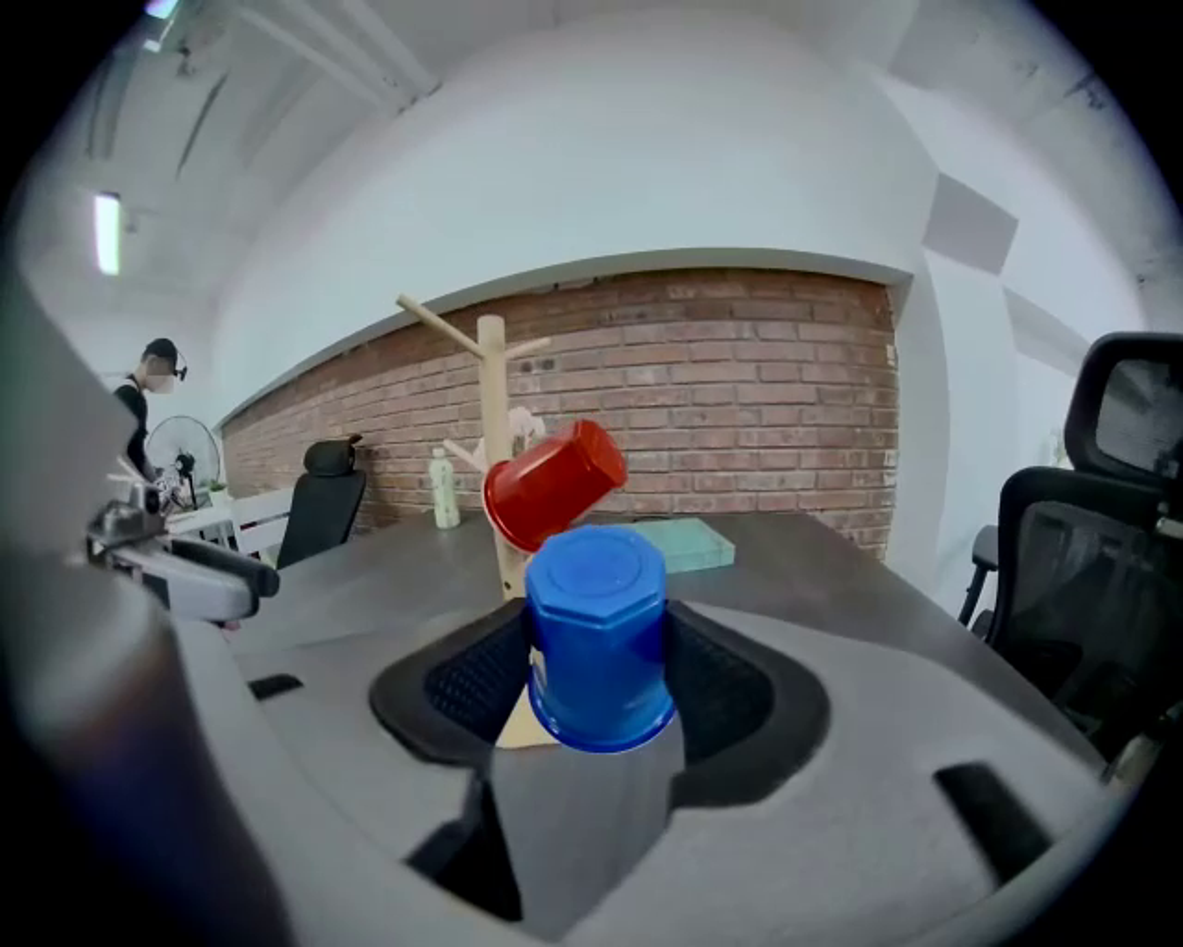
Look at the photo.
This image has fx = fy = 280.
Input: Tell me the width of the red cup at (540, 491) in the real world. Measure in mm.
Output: 50mm
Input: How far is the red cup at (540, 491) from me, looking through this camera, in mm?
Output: 161mm
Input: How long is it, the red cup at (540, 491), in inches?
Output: 3.6in
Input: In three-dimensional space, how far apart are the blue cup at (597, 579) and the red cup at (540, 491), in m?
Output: 0.076m
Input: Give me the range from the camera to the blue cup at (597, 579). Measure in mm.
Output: 97mm
